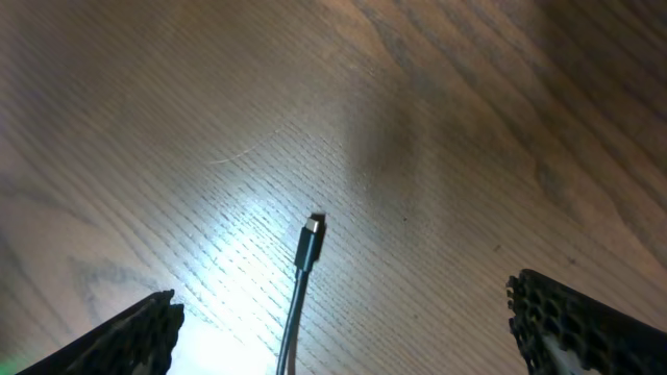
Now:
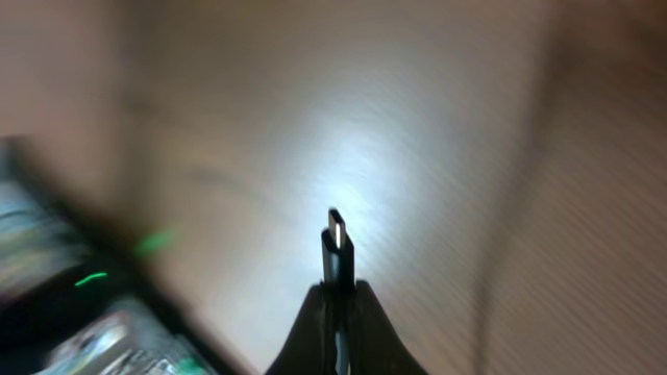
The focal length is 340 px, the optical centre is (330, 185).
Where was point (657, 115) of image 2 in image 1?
[524, 182]
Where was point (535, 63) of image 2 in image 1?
[433, 142]
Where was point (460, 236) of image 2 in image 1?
[387, 308]
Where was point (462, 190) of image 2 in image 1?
[384, 260]
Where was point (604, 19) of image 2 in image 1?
[477, 110]
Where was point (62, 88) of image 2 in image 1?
out of view
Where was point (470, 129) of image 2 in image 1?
[386, 201]
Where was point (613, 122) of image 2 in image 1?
[497, 189]
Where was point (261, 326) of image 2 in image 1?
out of view
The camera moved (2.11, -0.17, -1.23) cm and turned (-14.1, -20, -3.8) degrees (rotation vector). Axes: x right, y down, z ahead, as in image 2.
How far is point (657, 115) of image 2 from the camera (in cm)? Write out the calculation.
Match in image 1: (524, 182)
Lens distortion: small
With the camera's turn undone = (524, 182) rotated by (14.1, 20, 3.8) degrees = (747, 102)
Disparity in x = 747 − 657 = 90 px
Pixels from centre = 747 − 330 = 417 px
Depth = (focal length × move right − pixels from centre × move ahead) ÷ disparity = (340 × 2.11 − 417 × (-1.23)) ÷ 90 = (717.4 − (-512.91)) ÷ 90 = 1230.31 ÷ 90 = 13.7 cm
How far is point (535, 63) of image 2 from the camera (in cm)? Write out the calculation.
Match in image 1: (433, 142)
Lens distortion: small
With the camera's turn undone = (433, 142) rotated by (14.1, 20, 3.8) degrees = (607, 46)
Disparity in x = 607 − 535 = 72 px
Pixels from centre = 607 − 330 = 277 px
Depth = (focal length × move right − pixels from centre × move ahead) ÷ disparity = (340 × 2.11 − 277 × (-1.23)) ÷ 72 = (717.4 − (-340.71)) ÷ 72 = 1058.11 ÷ 72 = 14.7 cm
